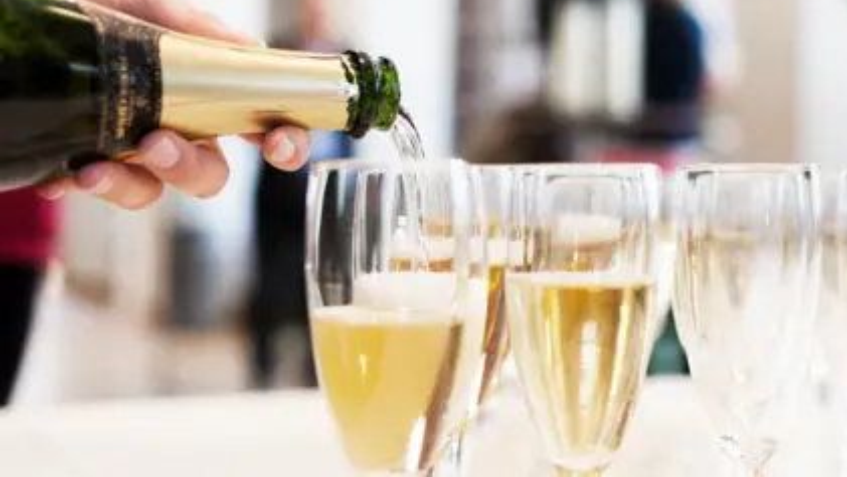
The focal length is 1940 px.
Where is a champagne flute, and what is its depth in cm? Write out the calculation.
Pixel: (395, 306)
Opposite edges: (391, 166), (399, 471)
Size in the image = √((399 − 391)² + (471 − 166)²) = 305 px
Actual size ≈ 10.3 cm
Distance = focal length × actual size ÷ size in the image = 1940 × 10.3 ÷ 305 = 65.5 cm
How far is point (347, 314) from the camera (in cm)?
65.3
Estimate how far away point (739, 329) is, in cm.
68.8
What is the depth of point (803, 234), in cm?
69.3
